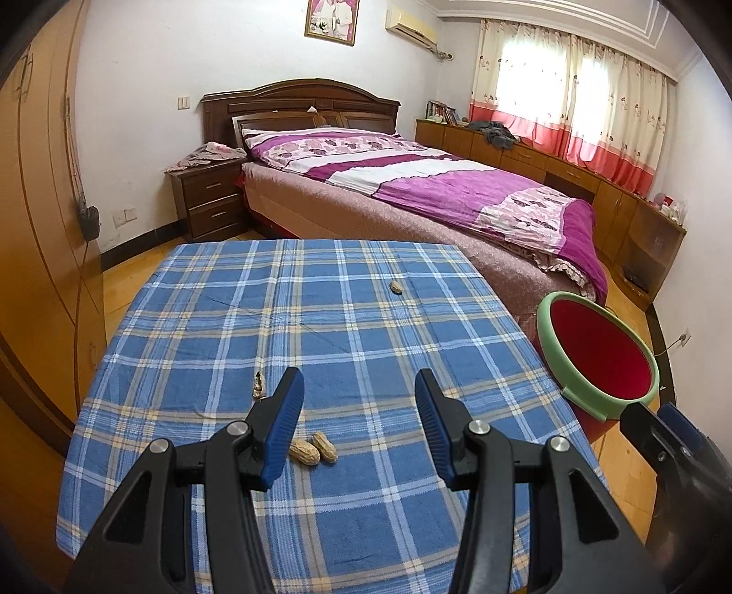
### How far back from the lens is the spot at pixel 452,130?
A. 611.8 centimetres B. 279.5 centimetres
B. 279.5 centimetres

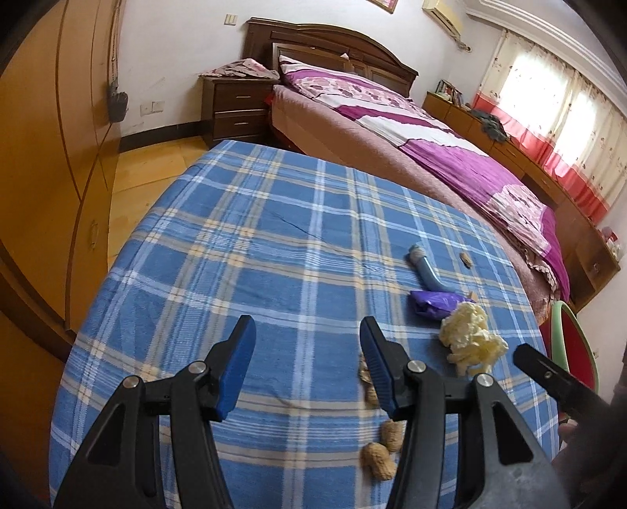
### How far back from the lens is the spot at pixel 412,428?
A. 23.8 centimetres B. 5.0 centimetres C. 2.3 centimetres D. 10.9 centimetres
B. 5.0 centimetres

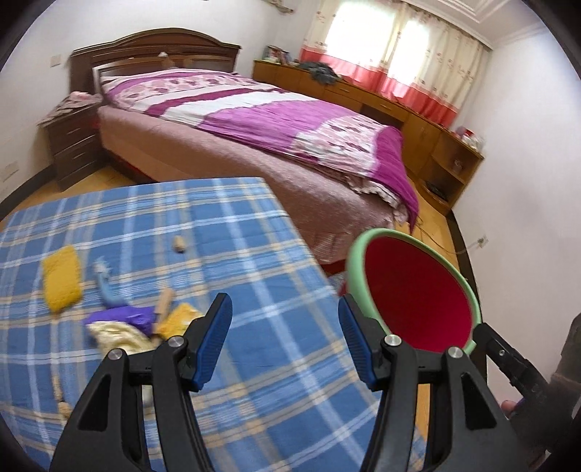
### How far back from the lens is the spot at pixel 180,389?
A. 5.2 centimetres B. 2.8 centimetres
A. 5.2 centimetres

